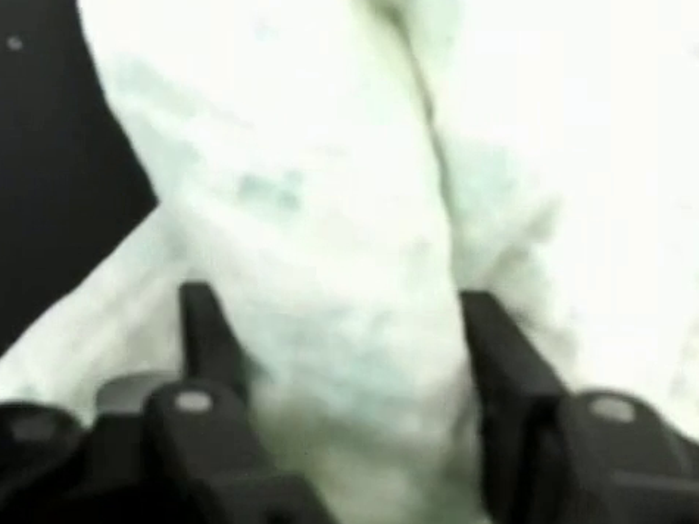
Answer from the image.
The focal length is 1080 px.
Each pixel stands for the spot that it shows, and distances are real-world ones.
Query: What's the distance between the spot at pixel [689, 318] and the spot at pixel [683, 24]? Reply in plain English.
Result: The vector from the spot at pixel [689, 318] to the spot at pixel [683, 24] has a length of 4.3 cm.
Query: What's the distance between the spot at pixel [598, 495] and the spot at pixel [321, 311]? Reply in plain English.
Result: The vector from the spot at pixel [598, 495] to the spot at pixel [321, 311] has a length of 4.9 cm.
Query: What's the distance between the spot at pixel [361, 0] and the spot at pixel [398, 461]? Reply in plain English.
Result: The vector from the spot at pixel [361, 0] to the spot at pixel [398, 461] has a length of 6.4 cm.
